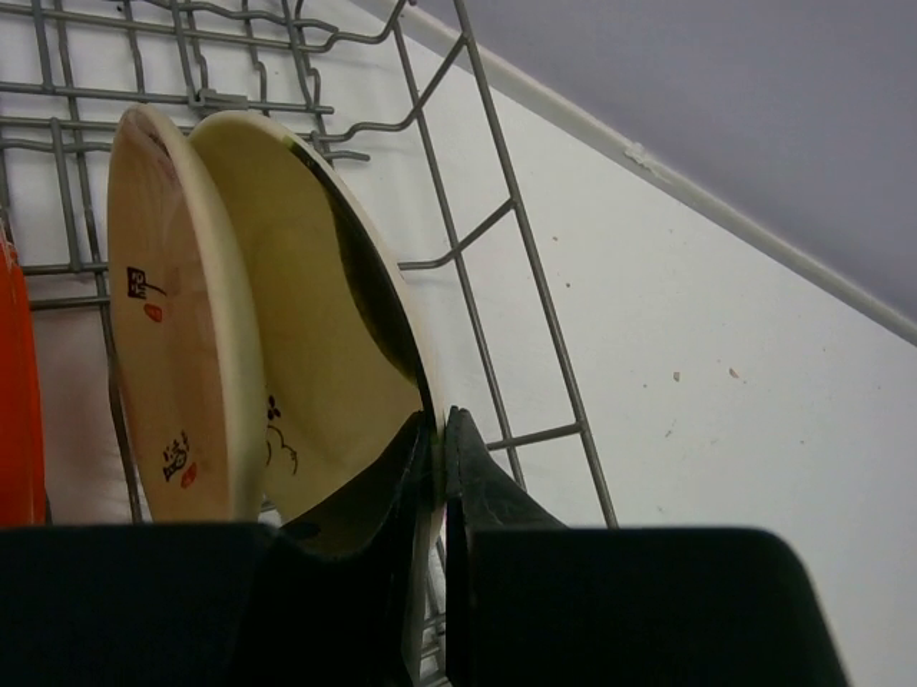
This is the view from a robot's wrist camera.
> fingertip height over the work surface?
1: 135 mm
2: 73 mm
1
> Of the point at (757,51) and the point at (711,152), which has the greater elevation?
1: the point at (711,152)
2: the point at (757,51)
2
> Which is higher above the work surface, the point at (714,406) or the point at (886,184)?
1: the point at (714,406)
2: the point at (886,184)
2
